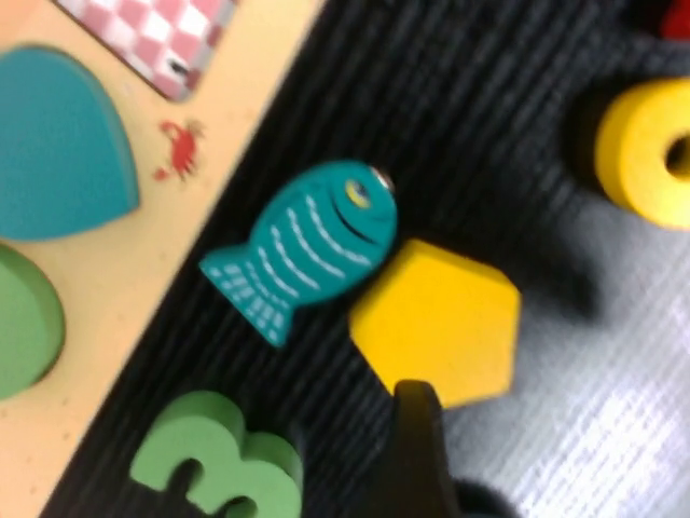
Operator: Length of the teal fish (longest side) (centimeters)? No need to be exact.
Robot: Around 4 cm.
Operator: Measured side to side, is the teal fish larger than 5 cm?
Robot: No.
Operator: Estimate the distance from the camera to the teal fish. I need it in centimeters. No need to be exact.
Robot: Around 13 cm.
